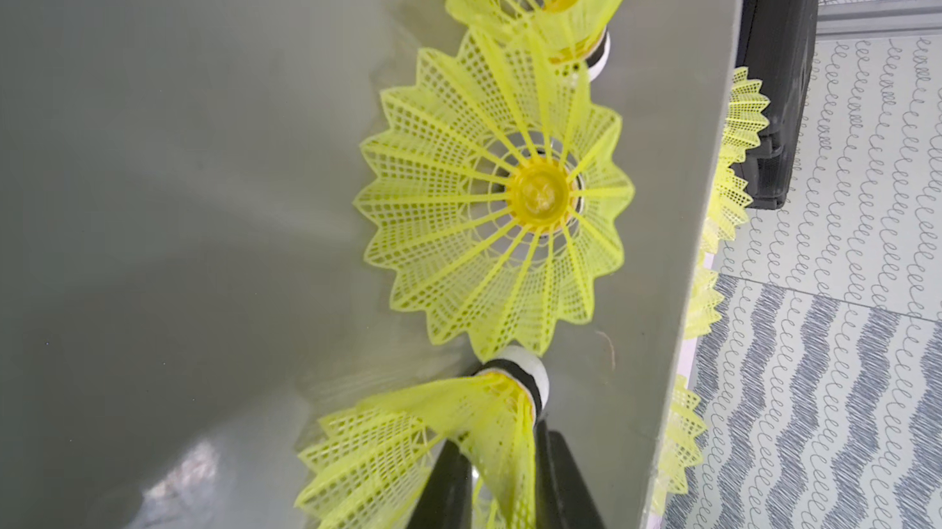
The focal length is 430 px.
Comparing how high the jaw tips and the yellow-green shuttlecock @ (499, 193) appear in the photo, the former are lower.
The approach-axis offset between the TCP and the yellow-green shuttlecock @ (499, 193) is 5.2 cm.
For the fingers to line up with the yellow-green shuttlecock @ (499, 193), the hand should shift 0.2 cm to the left.
